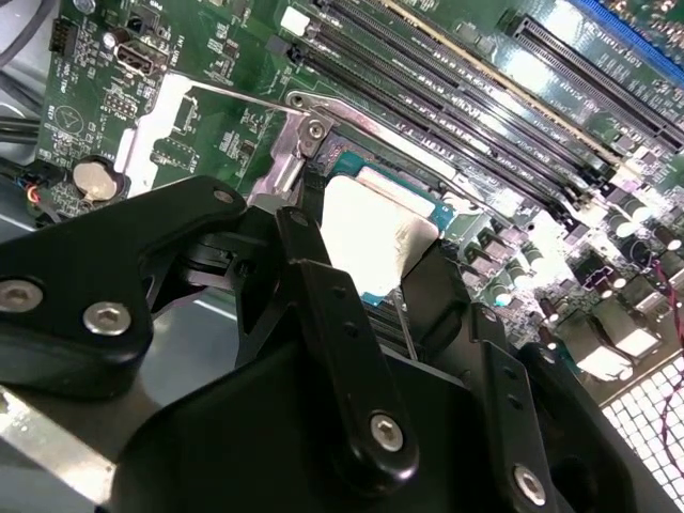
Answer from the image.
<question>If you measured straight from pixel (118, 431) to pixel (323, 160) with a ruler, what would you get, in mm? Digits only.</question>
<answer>145</answer>
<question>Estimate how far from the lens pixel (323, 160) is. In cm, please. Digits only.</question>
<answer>18.6</answer>
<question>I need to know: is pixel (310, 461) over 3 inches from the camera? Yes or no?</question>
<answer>No.</answer>
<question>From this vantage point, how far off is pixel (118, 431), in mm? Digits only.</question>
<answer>58</answer>
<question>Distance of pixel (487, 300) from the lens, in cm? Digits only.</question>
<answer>23.0</answer>
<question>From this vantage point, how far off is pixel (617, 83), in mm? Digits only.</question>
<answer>163</answer>
